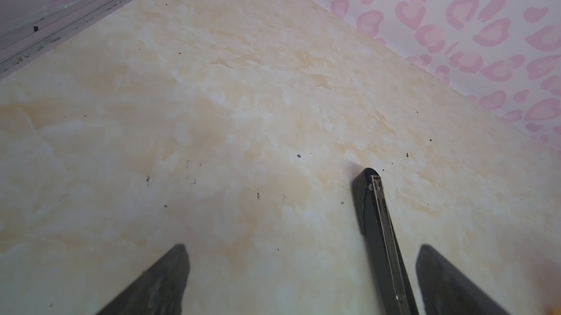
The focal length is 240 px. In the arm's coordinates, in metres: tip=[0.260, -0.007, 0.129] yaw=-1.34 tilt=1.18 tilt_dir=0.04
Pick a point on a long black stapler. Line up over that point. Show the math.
Long black stapler: pixel (377, 226)
Spot straight below the gripper: (230, 293)
Error right in the image: about 0.134 m
Error up in the image: about 0.054 m
Image right, in the arm's axes = (cos(yaw), sin(yaw)) = (cos(-1.34), sin(-1.34)) = (0.229, -0.973)
Image up, in the arm's axes = (-sin(yaw), cos(yaw)) = (0.973, 0.229)
Move = error right * image right + error up * image up = 0.134 * (0.229, -0.973) + 0.054 * (0.973, 0.229) = (0.083, -0.118) m
Target = tip + move = (0.260, -0.007) + (0.083, -0.118) = (0.343, -0.125) m
Distance to move = sqrt(0.083^2 + (-0.118)^2) = 0.144 m
Lined up already (within 0.02 m)? 0.144 >= 0.02, so no
